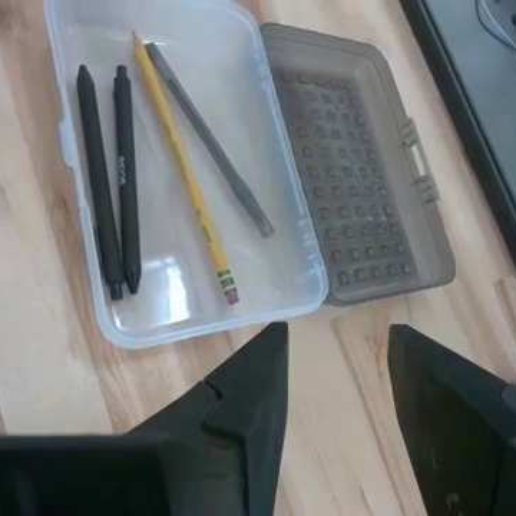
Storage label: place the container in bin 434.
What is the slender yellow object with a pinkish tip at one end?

It is a pencil with an eraser.

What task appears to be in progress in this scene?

Sorting writing implements

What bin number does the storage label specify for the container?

The label specifies bin 434.

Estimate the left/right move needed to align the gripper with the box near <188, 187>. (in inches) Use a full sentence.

With respect to the gripper tips, the lateral displacement of the box near <188, 187> is 3.1 inches to the left.

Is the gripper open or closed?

Open

